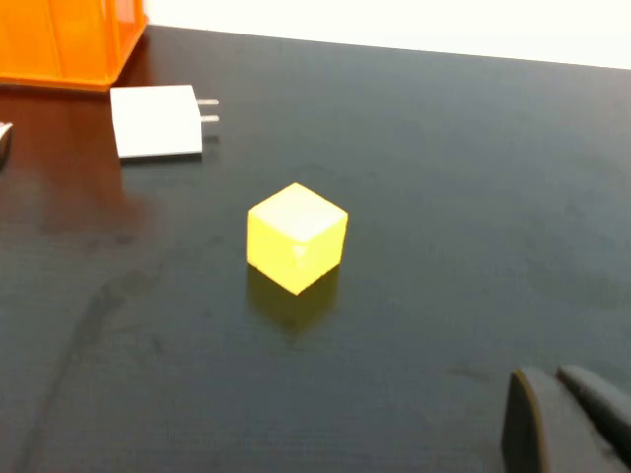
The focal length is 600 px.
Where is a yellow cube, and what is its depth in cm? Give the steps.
Position in the image: (297, 237)
Endpoints: (270, 278), (320, 195)
Size in the image = √((320 − 270)² + (278 − 195)²) = 97 px
Actual size ≈ 5.0 cm
Distance from the camera = focal length × actual size / size in the image = 600 × 5.0 / 97 = 30.9 cm
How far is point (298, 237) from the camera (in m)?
0.29
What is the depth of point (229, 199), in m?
0.36
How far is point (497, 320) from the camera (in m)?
0.31
